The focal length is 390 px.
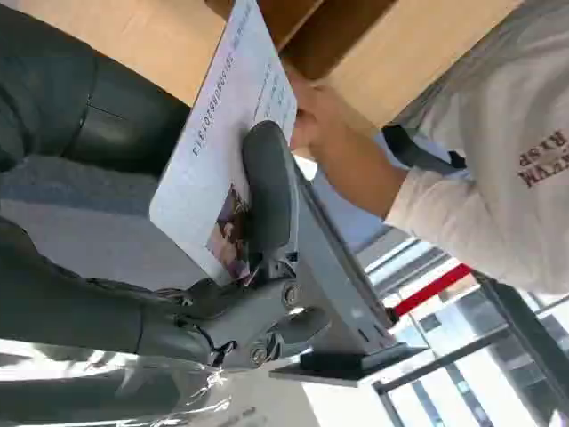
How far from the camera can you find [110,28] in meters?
0.291

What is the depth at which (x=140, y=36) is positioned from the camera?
0.307m

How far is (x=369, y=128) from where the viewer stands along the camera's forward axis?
58.3 centimetres

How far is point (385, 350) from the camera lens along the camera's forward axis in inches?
45.11

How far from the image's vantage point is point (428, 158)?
93.9 cm

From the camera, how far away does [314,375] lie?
1138 millimetres

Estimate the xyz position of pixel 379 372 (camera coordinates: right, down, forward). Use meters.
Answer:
(0.253, 0.428, 1.042)

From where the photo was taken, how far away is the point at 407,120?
893mm

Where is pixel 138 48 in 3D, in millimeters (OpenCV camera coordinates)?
(-123, -138, 315)

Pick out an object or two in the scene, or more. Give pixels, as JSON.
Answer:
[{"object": "card", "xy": [220, 169]}]

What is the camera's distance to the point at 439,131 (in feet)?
2.672
